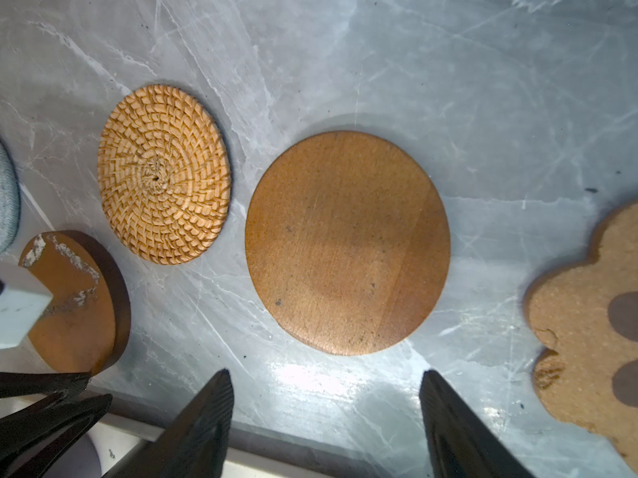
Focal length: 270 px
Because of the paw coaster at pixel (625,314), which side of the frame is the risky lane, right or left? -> Right
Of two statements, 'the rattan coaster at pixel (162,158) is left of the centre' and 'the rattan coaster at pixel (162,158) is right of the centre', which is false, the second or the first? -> The second
